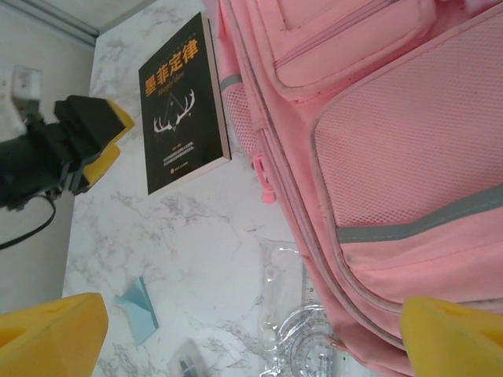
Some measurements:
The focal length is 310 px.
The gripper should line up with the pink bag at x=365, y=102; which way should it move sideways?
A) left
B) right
B
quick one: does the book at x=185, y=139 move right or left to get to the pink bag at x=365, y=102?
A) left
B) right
B
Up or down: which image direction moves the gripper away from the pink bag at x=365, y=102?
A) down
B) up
A
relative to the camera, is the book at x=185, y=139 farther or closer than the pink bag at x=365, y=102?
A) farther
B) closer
A
